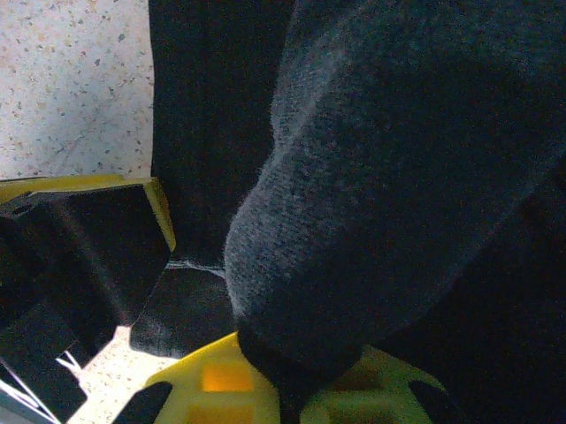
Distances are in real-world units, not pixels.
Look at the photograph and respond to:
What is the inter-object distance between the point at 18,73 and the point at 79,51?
41 mm

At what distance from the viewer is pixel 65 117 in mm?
189

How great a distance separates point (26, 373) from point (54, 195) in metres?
0.055

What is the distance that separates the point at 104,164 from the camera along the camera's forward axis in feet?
0.627

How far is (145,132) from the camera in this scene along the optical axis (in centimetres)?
18.3

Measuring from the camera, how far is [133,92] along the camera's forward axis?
17.9 cm

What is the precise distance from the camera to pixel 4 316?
97mm

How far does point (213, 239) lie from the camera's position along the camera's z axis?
0.170m

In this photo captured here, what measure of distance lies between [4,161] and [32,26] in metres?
0.078

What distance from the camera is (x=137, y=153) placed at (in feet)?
0.610

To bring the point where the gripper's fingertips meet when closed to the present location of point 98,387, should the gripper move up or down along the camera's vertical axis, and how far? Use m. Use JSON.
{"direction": "down", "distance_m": 0.081}

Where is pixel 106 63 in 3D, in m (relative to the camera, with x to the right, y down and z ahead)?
(-0.092, -0.079, 0.178)

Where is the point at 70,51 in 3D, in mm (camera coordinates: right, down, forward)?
(-113, -86, 180)

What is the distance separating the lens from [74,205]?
0.114 metres

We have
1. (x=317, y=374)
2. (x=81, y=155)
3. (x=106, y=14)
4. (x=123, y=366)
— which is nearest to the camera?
(x=317, y=374)

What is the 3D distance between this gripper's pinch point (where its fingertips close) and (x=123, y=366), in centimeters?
17.7

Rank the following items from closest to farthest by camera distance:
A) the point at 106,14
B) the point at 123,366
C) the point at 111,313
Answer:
1. the point at 111,313
2. the point at 106,14
3. the point at 123,366

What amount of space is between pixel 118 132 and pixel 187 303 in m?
0.100

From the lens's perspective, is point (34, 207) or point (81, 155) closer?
point (34, 207)

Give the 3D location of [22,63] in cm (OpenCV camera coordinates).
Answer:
(-14.2, -8.3, 18.6)

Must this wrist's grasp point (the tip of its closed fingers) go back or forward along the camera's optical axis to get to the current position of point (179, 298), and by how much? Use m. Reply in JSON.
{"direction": "forward", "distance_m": 0.100}

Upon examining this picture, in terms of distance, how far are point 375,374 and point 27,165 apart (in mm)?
222

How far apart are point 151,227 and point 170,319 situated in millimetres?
72

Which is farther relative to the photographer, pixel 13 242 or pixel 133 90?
pixel 133 90

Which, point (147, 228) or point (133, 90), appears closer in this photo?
point (147, 228)

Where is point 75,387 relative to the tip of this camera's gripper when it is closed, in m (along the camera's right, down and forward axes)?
(-0.069, 0.021, 0.018)

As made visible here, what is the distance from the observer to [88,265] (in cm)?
12.4
